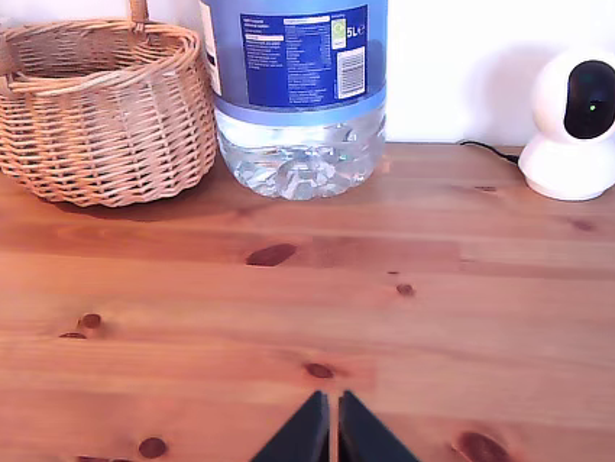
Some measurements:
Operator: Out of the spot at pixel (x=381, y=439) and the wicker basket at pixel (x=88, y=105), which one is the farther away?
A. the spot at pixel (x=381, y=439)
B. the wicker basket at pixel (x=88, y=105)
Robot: B
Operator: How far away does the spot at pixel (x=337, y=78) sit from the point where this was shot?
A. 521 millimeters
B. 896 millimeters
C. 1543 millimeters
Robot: A
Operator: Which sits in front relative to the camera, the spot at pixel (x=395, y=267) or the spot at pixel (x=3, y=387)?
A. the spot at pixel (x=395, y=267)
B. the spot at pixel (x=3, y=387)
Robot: B
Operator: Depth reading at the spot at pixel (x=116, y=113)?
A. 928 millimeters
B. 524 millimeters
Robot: B
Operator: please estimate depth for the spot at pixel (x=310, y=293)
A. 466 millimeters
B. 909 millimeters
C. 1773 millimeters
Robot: A
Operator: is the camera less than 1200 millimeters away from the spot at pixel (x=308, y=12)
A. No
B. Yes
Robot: B
